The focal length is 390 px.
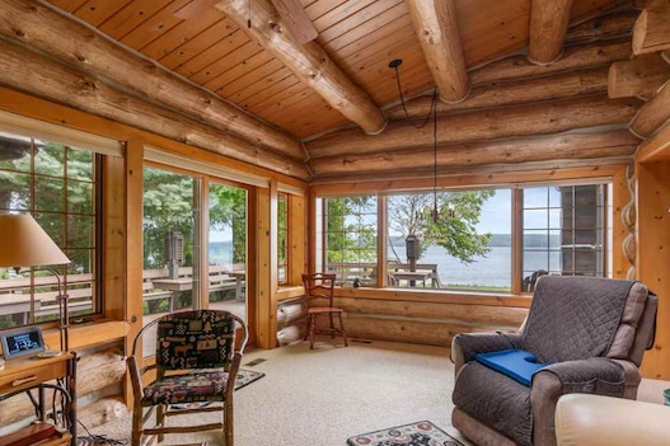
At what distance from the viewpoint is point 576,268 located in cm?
441

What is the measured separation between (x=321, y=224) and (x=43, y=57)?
384cm

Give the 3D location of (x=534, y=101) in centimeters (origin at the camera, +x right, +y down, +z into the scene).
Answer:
(222, -135, 440)

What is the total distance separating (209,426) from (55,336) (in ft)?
4.18

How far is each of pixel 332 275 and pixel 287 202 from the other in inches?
49.2

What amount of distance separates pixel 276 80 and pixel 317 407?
3.05 m

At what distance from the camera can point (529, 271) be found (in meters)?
4.58

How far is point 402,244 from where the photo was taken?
557 cm

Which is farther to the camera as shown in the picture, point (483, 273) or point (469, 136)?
point (483, 273)

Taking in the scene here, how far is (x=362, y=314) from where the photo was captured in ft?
17.4

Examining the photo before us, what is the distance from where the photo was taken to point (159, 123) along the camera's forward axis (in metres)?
3.31

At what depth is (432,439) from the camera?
2.50 meters

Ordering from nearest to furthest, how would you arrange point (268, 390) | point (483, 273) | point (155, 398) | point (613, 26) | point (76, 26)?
point (155, 398) < point (76, 26) < point (268, 390) < point (613, 26) < point (483, 273)

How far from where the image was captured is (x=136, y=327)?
3.07 m

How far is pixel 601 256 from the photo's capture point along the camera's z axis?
4313mm

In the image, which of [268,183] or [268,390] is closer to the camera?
[268,390]

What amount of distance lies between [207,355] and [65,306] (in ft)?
3.02

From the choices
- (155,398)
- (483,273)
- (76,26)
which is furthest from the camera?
(483,273)

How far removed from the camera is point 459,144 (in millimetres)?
4774

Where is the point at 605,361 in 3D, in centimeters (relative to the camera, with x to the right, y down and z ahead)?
(158, 81, 223)

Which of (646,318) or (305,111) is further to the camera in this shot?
(305,111)

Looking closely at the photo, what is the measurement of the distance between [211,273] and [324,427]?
2183 millimetres

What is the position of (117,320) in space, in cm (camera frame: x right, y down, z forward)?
(-170, 77, 298)
